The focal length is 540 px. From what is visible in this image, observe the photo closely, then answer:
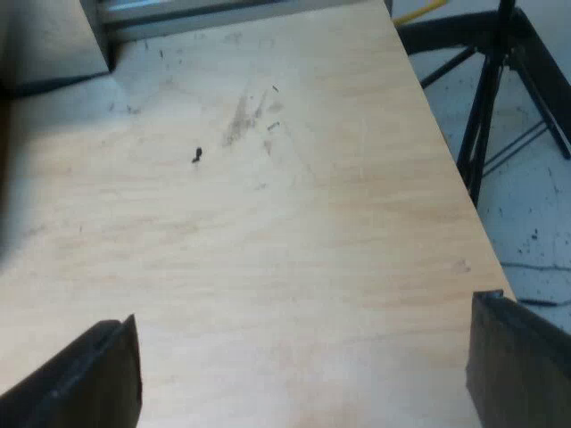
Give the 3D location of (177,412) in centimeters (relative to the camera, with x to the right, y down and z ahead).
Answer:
(-5.7, 9.4, 27.2)

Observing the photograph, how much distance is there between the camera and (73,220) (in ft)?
1.127

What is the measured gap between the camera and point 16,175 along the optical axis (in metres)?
0.368

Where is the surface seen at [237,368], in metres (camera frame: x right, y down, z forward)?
(-0.029, 0.075, 0.282)

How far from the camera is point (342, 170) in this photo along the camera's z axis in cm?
35.1

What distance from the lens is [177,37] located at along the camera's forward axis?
43.7 cm

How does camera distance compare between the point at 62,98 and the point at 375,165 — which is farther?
the point at 62,98

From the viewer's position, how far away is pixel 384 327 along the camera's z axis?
0.289 meters

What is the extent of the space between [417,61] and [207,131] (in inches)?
51.20

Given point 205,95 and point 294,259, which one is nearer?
point 294,259

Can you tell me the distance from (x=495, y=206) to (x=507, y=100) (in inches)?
13.76

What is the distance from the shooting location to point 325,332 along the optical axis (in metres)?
0.290

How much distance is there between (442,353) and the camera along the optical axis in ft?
0.914

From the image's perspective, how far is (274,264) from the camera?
315mm

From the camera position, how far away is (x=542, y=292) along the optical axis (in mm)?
1135

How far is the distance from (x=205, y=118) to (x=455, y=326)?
21.9cm

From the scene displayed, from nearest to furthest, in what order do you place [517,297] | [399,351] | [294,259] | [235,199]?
[399,351] → [294,259] → [235,199] → [517,297]

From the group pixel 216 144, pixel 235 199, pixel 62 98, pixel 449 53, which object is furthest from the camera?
pixel 449 53

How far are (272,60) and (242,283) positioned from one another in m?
0.190

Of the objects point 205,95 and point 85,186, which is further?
point 205,95

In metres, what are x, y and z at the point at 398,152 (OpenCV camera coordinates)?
(0.068, -0.046, 0.355)

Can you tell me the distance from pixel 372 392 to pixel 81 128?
10.57 inches

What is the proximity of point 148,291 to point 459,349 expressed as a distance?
172 mm
